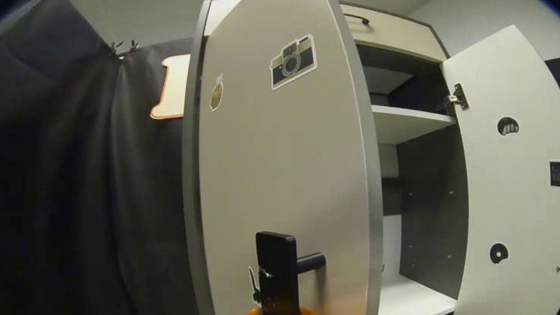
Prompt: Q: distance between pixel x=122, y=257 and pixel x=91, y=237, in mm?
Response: 108

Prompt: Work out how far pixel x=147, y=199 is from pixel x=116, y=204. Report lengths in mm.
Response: 99

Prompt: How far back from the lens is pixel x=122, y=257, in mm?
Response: 511

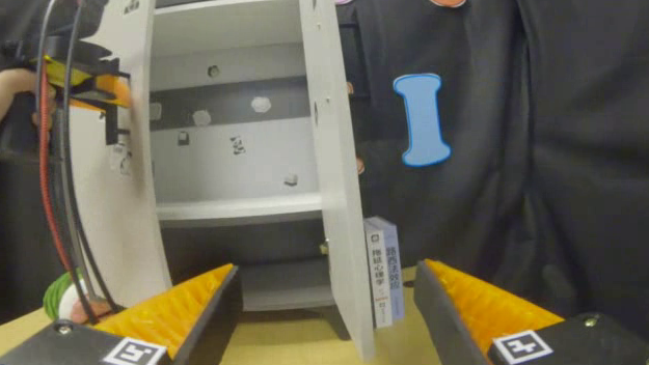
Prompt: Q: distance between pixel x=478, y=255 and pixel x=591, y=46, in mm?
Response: 836

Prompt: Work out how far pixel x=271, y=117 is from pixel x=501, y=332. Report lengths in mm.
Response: 811

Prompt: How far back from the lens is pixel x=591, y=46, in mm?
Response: 634

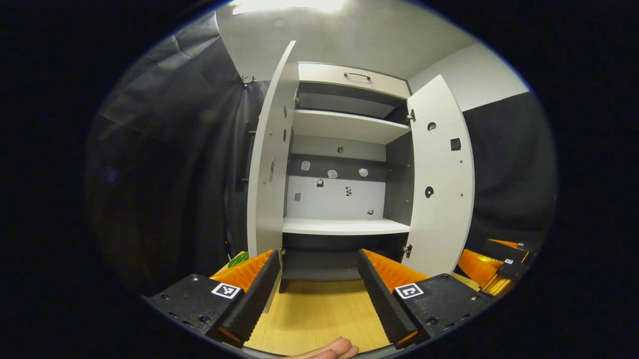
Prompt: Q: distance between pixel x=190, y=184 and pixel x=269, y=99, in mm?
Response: 742

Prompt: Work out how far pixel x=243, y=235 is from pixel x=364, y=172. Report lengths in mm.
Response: 860

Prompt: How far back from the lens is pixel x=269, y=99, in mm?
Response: 238

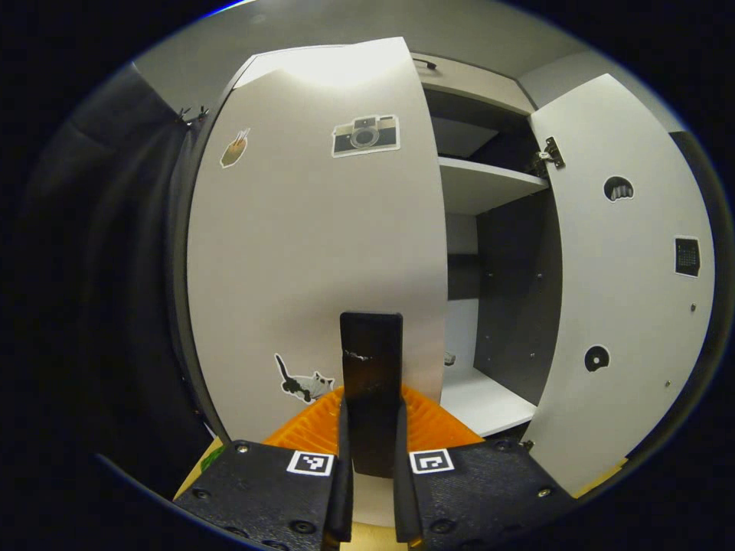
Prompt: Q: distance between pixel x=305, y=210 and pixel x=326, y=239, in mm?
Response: 25

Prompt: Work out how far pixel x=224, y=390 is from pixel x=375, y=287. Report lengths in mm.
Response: 149

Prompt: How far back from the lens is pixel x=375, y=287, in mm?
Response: 135

